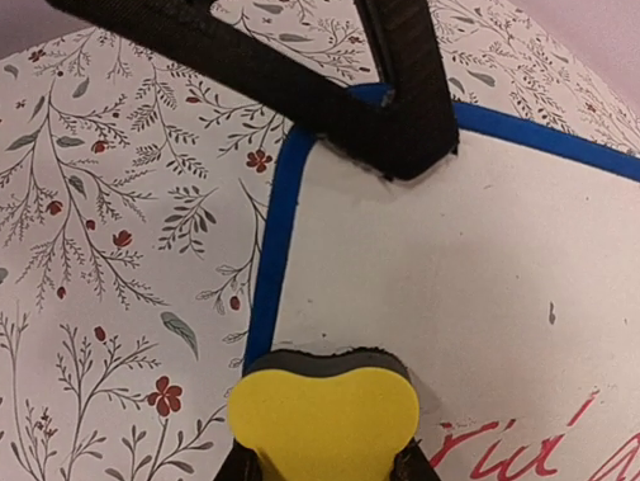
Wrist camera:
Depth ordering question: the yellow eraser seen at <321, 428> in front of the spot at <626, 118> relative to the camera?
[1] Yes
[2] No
1

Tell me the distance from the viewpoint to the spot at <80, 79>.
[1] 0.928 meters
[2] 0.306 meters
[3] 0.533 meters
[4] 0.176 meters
2

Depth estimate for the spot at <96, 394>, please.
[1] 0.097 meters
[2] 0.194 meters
2

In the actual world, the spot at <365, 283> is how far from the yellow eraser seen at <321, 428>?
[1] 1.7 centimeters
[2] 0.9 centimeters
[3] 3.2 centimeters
3

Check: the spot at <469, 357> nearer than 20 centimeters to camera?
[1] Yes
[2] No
1

